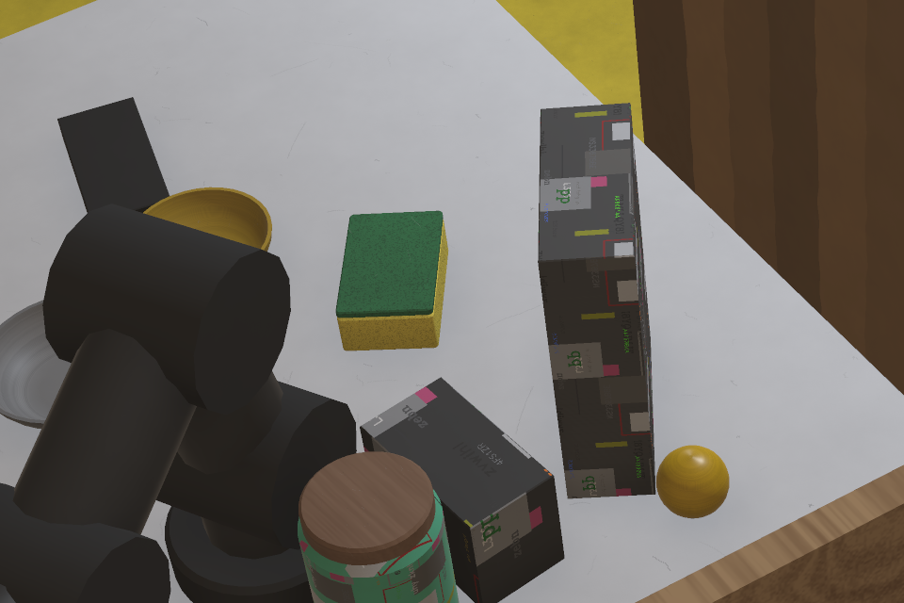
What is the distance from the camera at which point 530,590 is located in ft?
5.108

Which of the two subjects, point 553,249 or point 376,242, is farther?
point 376,242

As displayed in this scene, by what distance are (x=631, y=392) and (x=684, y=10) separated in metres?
0.863

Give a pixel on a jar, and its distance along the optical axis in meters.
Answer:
[375,533], 1.430 meters

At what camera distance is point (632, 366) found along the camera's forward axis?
4.998 ft

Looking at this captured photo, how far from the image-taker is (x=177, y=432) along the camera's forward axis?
54.59 inches

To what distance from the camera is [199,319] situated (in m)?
1.352

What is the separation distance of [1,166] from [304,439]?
1.833ft

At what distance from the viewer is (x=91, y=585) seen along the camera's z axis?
1310mm

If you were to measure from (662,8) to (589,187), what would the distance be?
35.16 inches

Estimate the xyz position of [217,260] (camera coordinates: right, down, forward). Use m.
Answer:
(-0.132, -0.023, 1.371)

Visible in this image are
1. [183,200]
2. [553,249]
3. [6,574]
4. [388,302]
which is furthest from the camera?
[183,200]

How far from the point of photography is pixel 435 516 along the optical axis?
4.777ft

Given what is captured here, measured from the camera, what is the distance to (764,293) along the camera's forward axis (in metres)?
1.733

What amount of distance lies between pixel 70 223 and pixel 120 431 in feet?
1.804

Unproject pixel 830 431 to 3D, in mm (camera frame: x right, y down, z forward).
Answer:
(254, 88, 1627)

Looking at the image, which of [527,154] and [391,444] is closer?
[391,444]

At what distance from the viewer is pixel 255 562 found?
5.101 ft
